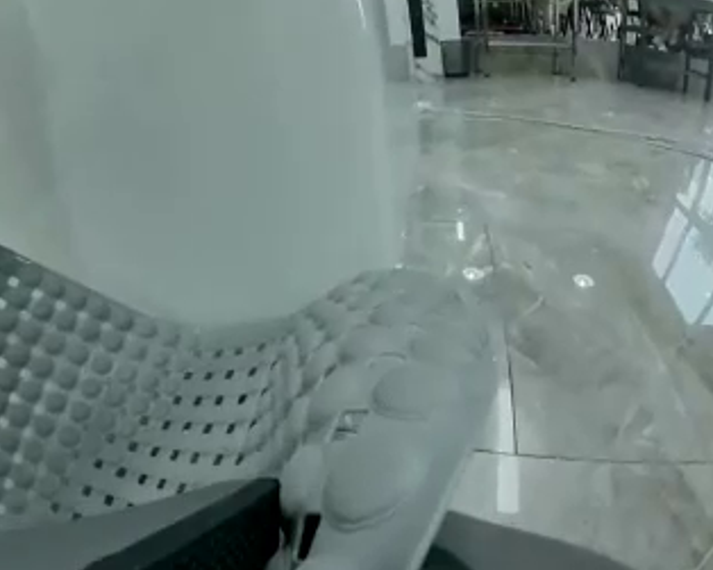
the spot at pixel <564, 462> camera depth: 26 cm
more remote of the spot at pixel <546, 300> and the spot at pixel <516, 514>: The spot at pixel <546, 300>
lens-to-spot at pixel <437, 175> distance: 74 cm
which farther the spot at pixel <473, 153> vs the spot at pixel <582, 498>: The spot at pixel <473, 153>
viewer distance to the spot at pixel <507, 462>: 26 cm
